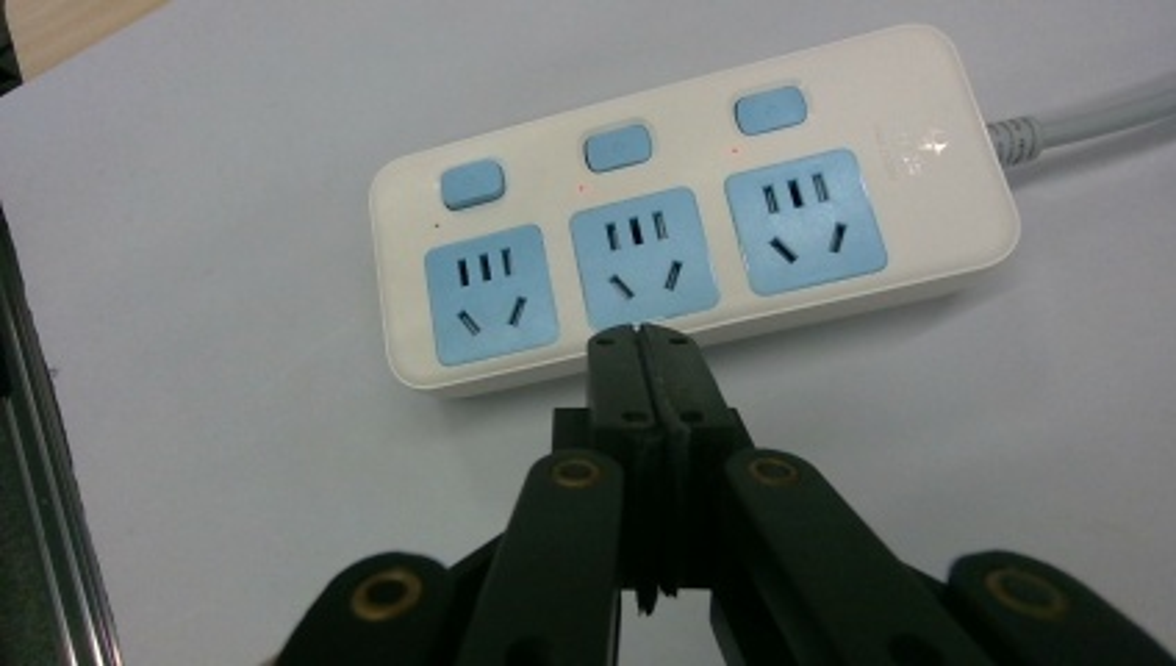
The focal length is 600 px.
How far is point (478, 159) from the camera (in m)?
0.172
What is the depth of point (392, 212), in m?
0.173
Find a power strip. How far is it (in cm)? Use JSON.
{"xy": [772, 195], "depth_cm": 15.6}
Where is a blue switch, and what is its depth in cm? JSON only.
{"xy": [772, 109], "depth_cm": 16.0}
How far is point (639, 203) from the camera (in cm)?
16.0
